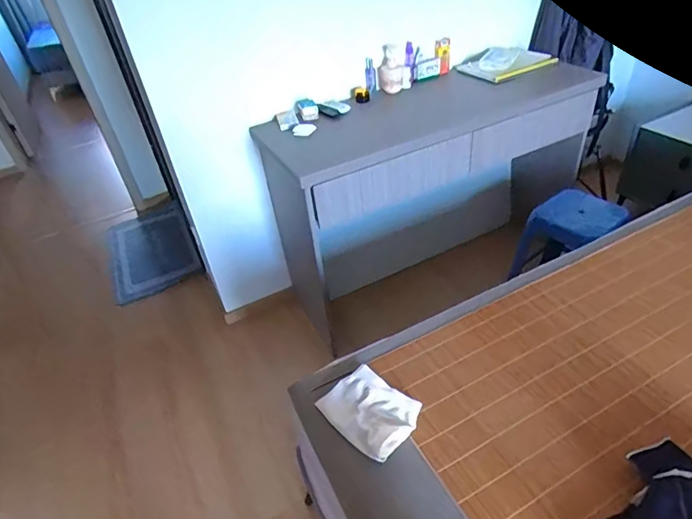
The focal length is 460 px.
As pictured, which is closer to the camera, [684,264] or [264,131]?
[684,264]

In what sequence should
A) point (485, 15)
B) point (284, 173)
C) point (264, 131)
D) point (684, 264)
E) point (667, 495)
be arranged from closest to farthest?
1. point (667, 495)
2. point (684, 264)
3. point (264, 131)
4. point (284, 173)
5. point (485, 15)

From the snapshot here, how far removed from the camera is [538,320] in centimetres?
110.5

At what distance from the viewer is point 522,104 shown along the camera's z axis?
5.556 feet

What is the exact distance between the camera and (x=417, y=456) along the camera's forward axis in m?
0.853

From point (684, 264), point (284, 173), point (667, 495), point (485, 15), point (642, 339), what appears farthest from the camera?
point (485, 15)

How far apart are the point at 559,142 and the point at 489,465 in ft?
4.628

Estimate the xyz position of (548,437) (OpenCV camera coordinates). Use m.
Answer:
(0.382, 0.335, 0.866)

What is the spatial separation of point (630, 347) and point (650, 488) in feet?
1.200

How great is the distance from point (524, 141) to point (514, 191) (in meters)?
0.313

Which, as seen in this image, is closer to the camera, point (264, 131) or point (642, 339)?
point (642, 339)

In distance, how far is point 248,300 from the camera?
2188 mm

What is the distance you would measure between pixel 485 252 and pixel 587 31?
100.8 cm

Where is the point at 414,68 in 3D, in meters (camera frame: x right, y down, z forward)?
(0.268, -0.750, 1.803)

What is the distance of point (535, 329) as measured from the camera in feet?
3.591

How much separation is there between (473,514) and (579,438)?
0.254 m

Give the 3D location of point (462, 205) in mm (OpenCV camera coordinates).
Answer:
(533, -248, 2107)

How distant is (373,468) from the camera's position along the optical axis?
85.3cm

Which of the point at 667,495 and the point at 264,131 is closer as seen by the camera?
the point at 667,495

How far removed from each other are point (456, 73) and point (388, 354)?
1.304 metres

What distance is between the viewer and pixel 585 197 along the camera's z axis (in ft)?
5.731

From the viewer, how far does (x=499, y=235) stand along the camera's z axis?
2217 mm

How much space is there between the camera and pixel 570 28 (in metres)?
1.904
